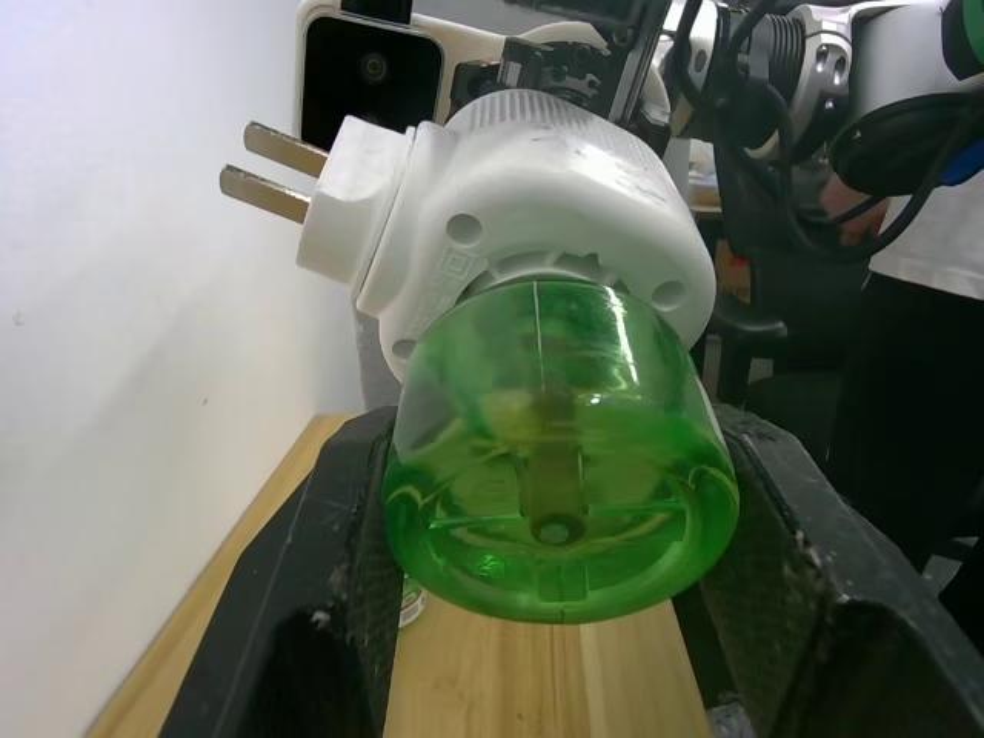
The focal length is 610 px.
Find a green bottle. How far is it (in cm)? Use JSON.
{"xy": [561, 491], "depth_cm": 6.8}
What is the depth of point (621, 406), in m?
0.064
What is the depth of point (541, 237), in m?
0.086
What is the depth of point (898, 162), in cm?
25.9
